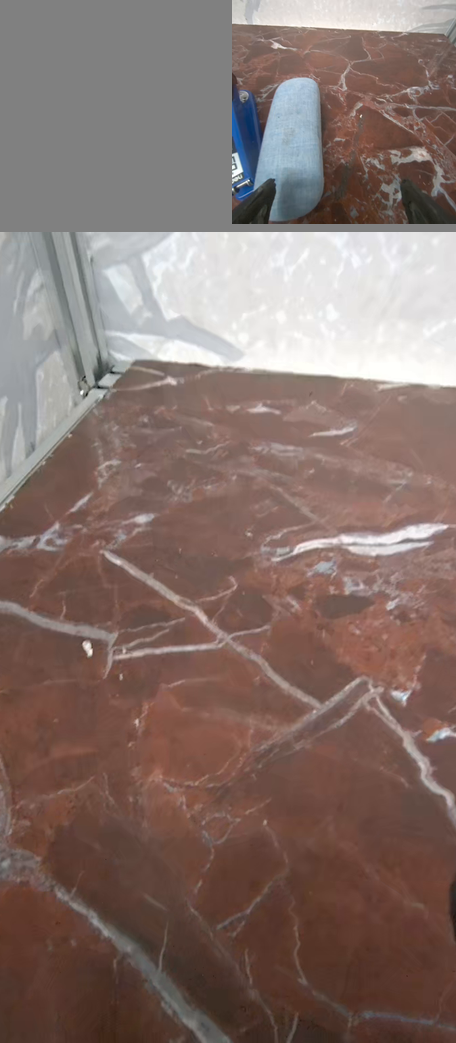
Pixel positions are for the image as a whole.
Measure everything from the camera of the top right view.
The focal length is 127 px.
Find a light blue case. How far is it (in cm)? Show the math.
Position in the image: (293, 139)
Edges: (260, 151), (322, 148)
Size in pixels = √((322 − 260)² + (151 − 148)²) = 62 px
Real size ≈ 5.9 cm
Depth = focal length × real size / size in pixels = 127 × 5.9 / 62 = 12.1 cm
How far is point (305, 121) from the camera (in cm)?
14.0
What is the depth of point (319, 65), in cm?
25.9
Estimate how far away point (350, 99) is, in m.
0.21
